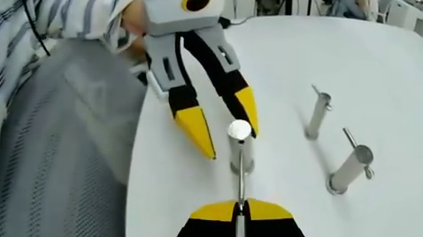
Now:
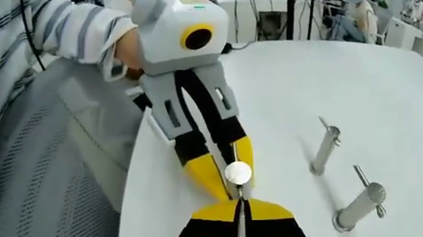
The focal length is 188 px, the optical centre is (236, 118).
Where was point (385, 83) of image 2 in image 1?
[381, 59]
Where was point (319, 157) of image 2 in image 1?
[313, 123]
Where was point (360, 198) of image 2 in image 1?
[350, 160]
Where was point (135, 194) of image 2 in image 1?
[142, 162]
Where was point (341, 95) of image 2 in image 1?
[336, 68]
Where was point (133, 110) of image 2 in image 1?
[136, 85]
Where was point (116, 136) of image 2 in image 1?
[121, 111]
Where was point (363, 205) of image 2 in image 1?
[353, 167]
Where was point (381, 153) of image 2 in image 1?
[375, 124]
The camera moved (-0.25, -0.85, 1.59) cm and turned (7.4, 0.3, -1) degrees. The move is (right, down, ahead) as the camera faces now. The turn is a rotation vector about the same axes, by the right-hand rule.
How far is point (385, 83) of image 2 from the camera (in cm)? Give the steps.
In image 1: (381, 59)
Lens distortion: too large to triangulate
Depth by eye ≈ 34.2 cm
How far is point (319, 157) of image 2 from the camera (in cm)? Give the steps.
In image 1: (313, 123)
Lens distortion: too large to triangulate
Depth by eye ≈ 17.9 cm
